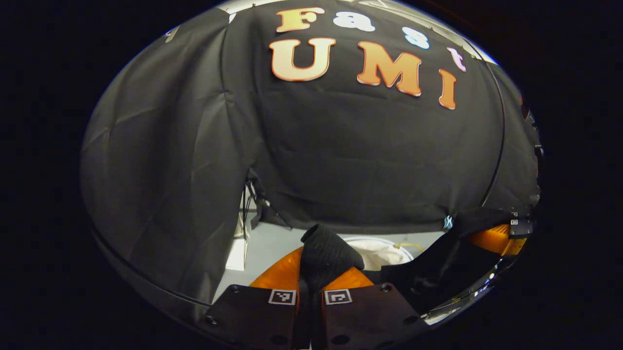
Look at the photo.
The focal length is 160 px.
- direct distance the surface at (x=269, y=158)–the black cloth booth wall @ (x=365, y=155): 540 millimetres
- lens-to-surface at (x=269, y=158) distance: 895 millimetres
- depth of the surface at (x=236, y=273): 829 millimetres
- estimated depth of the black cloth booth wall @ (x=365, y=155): 758 millimetres
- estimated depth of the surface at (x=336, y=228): 1120 millimetres
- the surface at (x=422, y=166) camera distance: 726 millimetres
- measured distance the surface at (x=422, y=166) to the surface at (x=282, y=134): 811 millimetres
